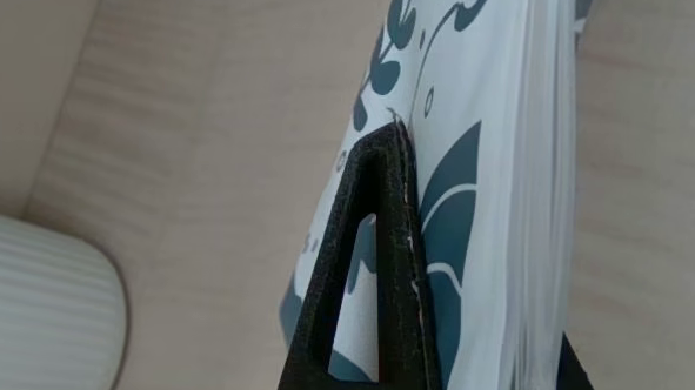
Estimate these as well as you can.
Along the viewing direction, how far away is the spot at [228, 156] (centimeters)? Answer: Looks like 31.6 centimeters.
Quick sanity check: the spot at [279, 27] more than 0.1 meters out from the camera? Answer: Yes.
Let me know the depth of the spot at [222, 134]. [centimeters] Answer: Its depth is about 32.1 centimeters.
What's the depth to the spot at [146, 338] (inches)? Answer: 12.3 inches or so.
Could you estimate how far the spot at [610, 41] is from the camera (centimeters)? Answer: About 24.0 centimeters.
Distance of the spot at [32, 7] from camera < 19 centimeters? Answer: No.
